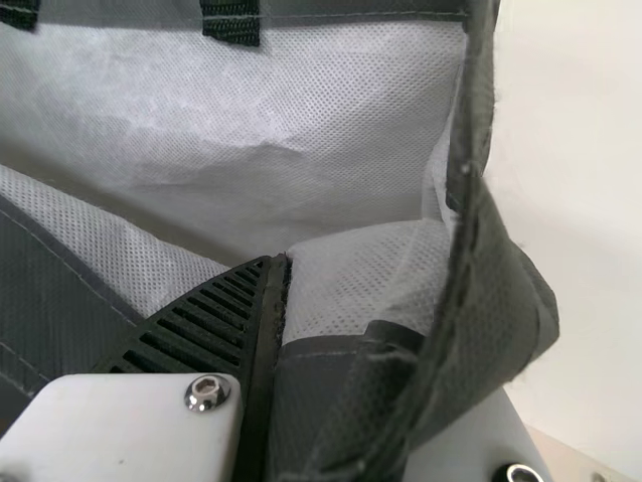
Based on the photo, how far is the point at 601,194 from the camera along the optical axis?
0.262 metres

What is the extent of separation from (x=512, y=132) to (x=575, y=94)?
0.040 m

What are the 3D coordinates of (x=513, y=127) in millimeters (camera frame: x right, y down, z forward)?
(128, -76, 261)

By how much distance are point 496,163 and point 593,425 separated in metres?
0.308

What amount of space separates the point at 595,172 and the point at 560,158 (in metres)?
0.023

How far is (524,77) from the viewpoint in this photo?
0.788 ft

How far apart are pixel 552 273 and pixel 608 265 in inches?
1.48

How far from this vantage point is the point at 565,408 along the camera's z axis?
0.400m

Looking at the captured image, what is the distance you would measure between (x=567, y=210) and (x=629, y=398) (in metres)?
0.213

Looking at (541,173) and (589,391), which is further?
(589,391)

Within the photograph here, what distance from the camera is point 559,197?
27.5 centimetres

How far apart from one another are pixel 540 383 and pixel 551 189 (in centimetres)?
22.5

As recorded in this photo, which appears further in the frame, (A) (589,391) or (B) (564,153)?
(A) (589,391)

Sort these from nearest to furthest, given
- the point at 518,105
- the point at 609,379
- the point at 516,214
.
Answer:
the point at 518,105 → the point at 516,214 → the point at 609,379

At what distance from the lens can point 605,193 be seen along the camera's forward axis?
260 mm

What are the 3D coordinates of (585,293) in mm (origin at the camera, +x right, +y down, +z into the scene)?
(212, 42, 313)

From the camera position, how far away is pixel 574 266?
0.993 ft

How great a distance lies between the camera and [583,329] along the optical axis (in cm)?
33.5

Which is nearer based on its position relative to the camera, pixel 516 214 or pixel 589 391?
pixel 516 214

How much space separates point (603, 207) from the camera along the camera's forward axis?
0.875 ft

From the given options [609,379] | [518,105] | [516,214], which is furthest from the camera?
[609,379]

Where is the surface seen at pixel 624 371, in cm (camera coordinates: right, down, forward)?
(26.6, 11.5, 34.2)

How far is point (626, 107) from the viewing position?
0.227 meters
